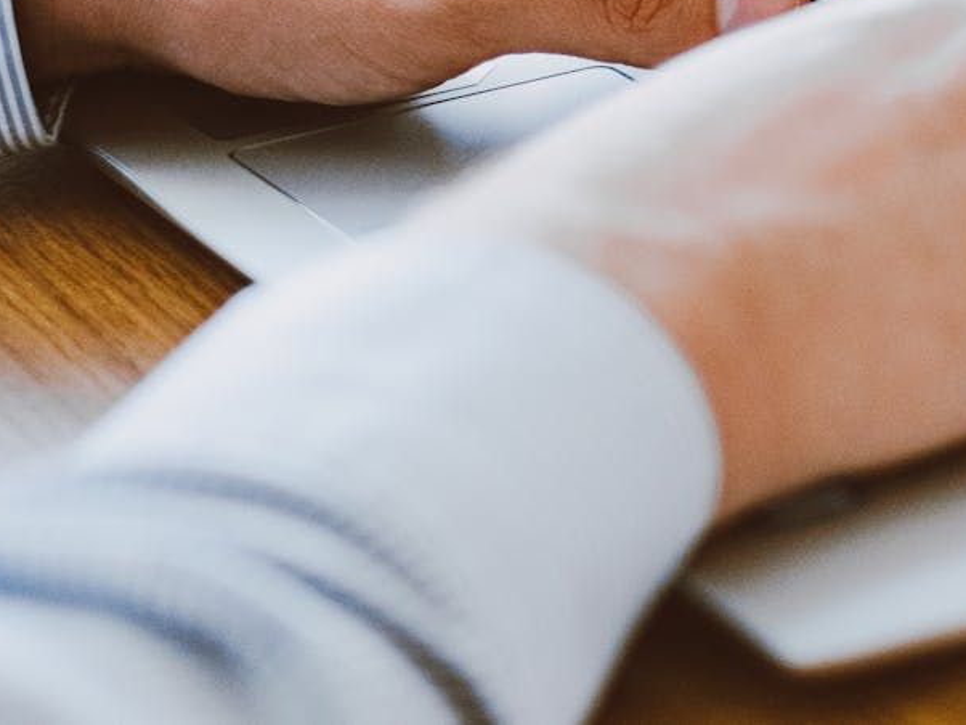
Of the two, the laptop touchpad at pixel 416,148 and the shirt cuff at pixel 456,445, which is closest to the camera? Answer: shirt cuff
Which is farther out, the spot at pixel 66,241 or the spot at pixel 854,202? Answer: spot at pixel 66,241
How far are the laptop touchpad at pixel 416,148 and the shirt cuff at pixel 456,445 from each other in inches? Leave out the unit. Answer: 6.7
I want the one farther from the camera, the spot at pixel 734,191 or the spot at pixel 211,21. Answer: spot at pixel 211,21
